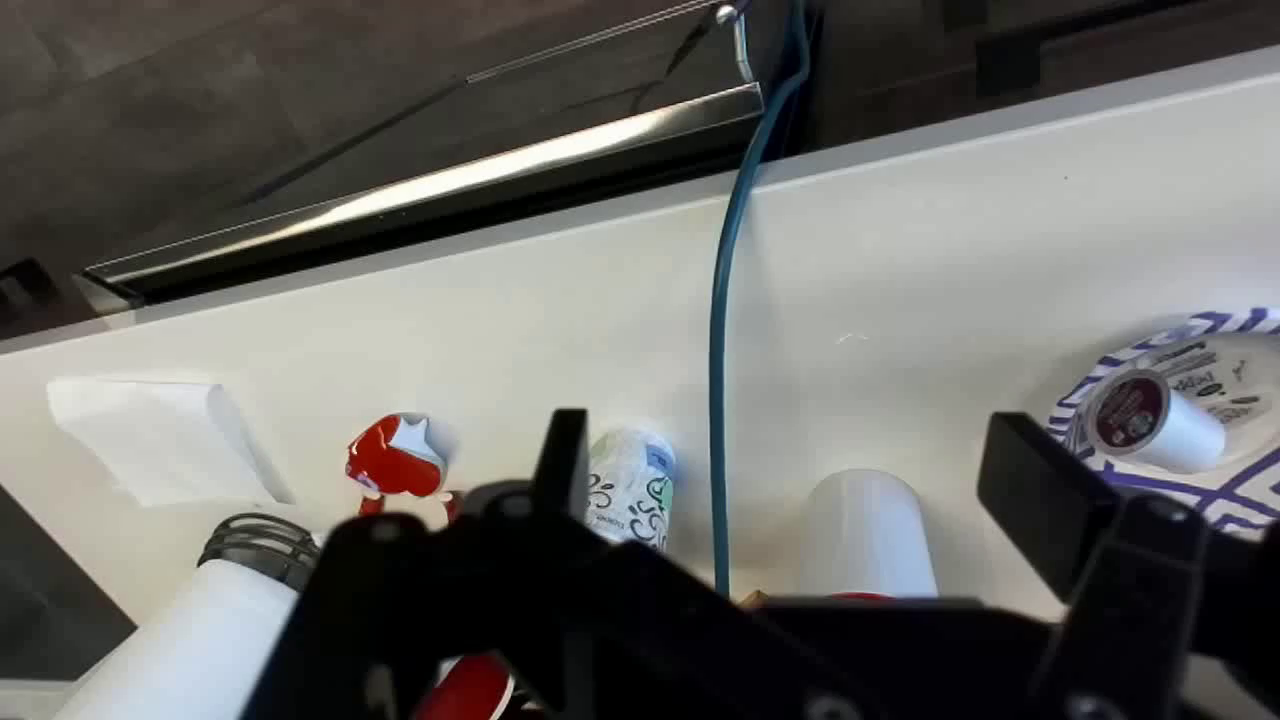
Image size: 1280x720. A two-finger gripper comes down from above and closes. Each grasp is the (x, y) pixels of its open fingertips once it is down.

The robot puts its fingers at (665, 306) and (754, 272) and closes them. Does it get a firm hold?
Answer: No

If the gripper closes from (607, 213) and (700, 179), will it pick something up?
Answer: No

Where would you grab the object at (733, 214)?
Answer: [[697, 368], [746, 372]]

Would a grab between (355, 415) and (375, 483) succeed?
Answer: Yes

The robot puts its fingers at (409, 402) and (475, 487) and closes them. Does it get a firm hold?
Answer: No

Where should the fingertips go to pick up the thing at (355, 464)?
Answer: [[350, 431], [453, 472]]

